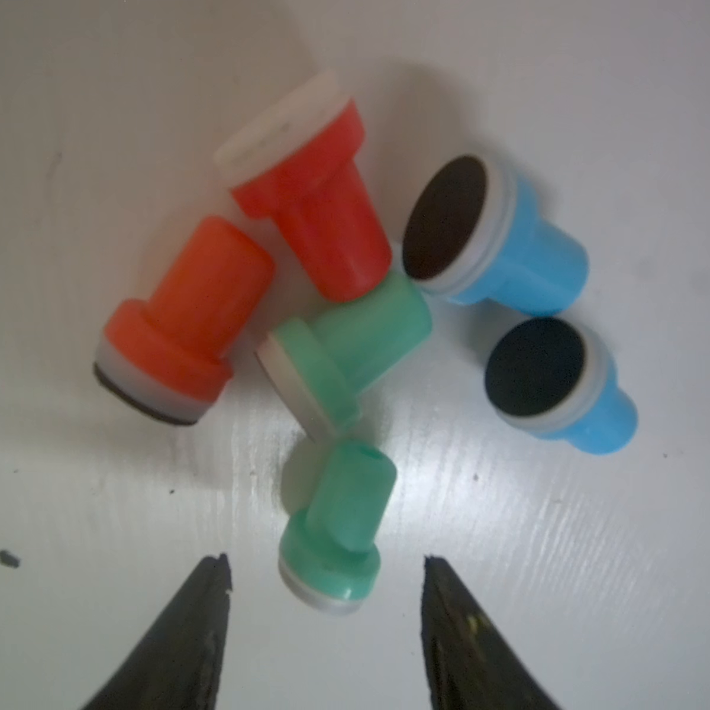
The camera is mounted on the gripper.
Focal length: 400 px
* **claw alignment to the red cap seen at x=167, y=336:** 3.0 cm left; 5.7 cm up
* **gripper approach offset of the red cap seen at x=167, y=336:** 0.6 cm
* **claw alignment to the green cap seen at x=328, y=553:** 0.1 cm right; 0.3 cm up
